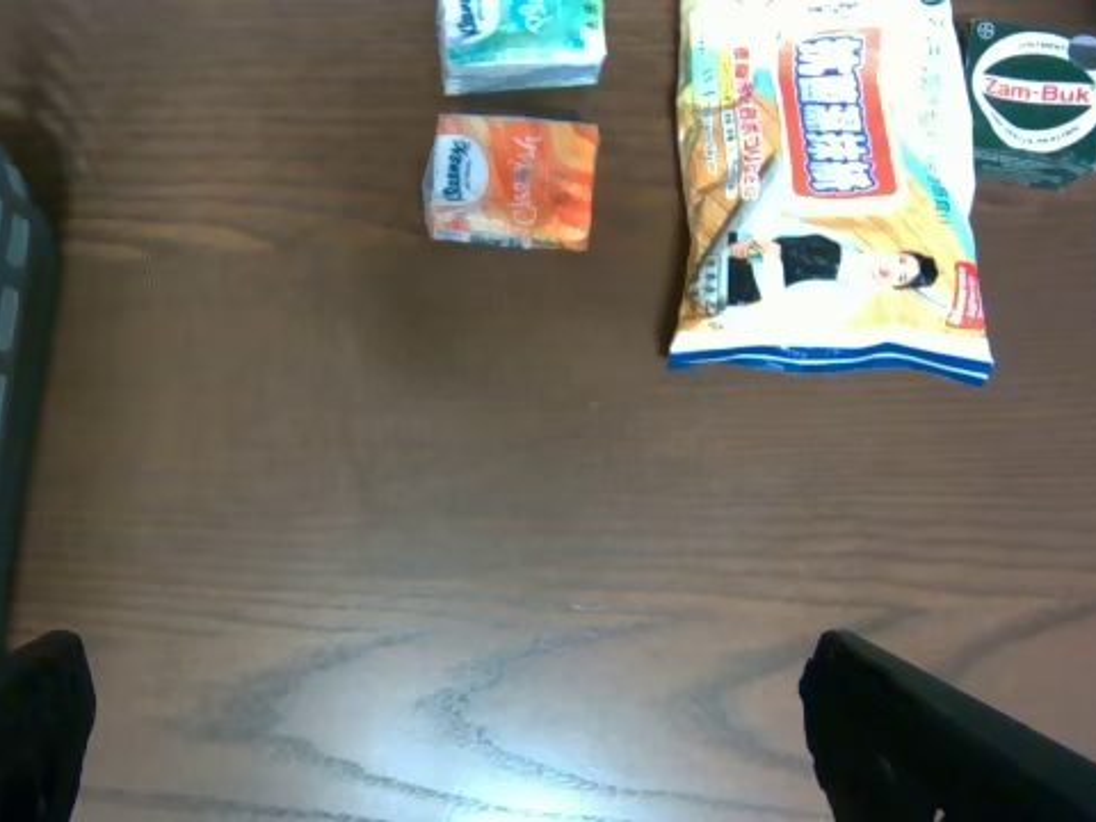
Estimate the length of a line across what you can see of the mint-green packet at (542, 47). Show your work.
True span ≈ 7.3 cm
Edge pixels: (441, 47), (606, 47)
Span in pixels = 606 − 441 = 165 px
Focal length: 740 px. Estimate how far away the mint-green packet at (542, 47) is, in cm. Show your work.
Depth = focal length × true span / span in pixels = 740 × 7.3 / 165 = 32.7 cm
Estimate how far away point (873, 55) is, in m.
0.32
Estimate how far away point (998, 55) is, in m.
0.32
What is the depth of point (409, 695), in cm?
32.8
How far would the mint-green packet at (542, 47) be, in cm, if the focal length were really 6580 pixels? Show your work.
Depth = focal length × true span / span in pixels = 6580 × 7.3 / 165 = 291.1 cm
